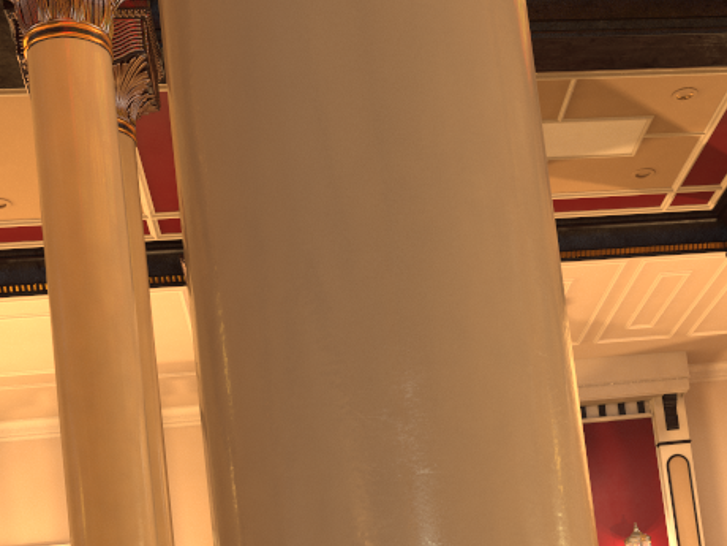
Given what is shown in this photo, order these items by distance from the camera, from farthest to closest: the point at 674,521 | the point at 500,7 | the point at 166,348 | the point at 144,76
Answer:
1. the point at 674,521
2. the point at 166,348
3. the point at 144,76
4. the point at 500,7

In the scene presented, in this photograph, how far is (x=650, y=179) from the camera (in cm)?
1068

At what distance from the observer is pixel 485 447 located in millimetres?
1151

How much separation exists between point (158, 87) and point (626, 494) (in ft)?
28.8

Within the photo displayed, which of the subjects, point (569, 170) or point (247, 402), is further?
point (569, 170)

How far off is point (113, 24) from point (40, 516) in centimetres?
917

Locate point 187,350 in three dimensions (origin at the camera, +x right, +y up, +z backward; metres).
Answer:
(-1.65, -0.76, -13.77)

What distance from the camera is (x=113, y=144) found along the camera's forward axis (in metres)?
6.60

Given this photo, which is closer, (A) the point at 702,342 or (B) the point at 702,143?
(B) the point at 702,143

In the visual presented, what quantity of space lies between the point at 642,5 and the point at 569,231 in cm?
336

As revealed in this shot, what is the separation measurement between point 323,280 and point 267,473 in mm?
166

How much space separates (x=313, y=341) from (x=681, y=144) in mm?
9320

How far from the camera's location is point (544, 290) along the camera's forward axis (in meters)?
1.26

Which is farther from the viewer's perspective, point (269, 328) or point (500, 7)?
point (500, 7)

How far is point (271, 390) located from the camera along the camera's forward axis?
1.19 metres

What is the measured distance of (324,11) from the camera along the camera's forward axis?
50.3 inches

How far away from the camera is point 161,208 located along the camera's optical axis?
10494mm

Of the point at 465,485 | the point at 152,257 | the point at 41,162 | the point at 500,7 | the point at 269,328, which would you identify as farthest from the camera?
the point at 152,257

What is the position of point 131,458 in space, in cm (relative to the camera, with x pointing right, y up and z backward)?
(-96, -78, -604)

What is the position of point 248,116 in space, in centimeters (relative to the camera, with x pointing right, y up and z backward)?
(-10, 13, -127)

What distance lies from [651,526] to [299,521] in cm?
1445

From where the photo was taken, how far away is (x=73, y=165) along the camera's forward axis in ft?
21.2

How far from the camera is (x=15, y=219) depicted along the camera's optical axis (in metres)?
10.5
